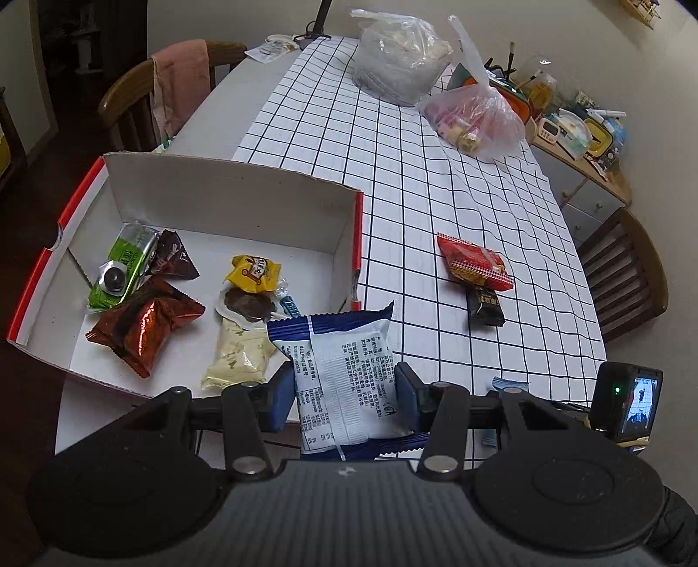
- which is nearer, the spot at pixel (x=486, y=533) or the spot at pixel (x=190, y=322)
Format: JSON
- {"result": "spot at pixel (x=486, y=533)"}
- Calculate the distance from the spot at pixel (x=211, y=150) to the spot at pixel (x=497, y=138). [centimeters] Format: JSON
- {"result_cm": 54.1}
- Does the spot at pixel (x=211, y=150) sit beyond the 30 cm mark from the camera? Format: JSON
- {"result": true}
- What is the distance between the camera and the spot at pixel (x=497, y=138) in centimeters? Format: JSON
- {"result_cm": 56.8}
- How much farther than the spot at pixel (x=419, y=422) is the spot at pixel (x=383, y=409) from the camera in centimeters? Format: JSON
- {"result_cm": 3.7}
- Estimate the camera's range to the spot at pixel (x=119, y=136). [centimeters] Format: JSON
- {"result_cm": 50.9}
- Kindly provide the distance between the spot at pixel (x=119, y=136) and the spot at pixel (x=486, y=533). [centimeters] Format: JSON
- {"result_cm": 77.6}
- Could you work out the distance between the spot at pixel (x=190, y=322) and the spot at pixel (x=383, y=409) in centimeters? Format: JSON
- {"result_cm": 24.0}
